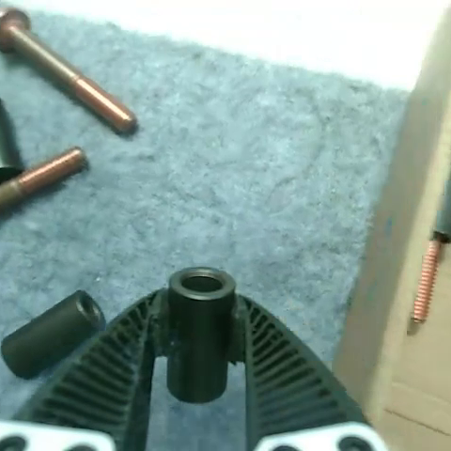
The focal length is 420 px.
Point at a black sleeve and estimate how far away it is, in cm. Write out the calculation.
Position in the image: (200, 350)
Edges: (195, 403), (203, 267)
Size in the image = √((203 − 195)² + (403 − 267)²) = 136 px
Physical size ≈ 3.9 cm
Depth = focal length × physical size ÷ size in the image = 420 × 3.9 ÷ 136 = 12.0 cm
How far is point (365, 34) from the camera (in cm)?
18.3
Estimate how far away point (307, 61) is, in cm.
18.2
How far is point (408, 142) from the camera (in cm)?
15.3
